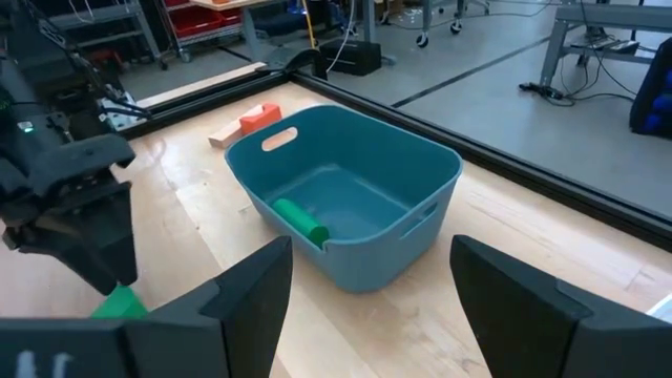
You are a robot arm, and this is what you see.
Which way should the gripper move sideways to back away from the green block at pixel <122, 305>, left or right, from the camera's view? right
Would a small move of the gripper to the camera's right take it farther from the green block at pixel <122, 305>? yes
